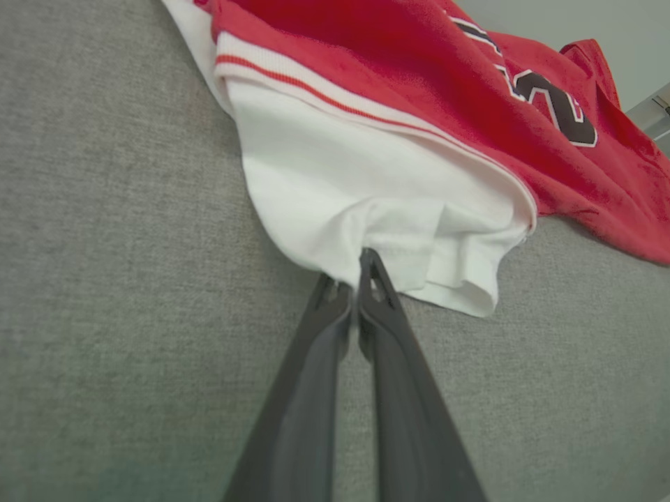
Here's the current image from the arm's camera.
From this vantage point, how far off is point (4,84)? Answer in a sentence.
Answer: Looking through the camera, point (4,84) is about 9.4 centimetres away.
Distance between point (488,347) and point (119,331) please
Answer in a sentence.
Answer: The straight-line distance between point (488,347) and point (119,331) is 13.5 centimetres.
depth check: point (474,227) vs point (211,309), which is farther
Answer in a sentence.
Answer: Of the two, point (474,227) and point (211,309), the farther is point (474,227).
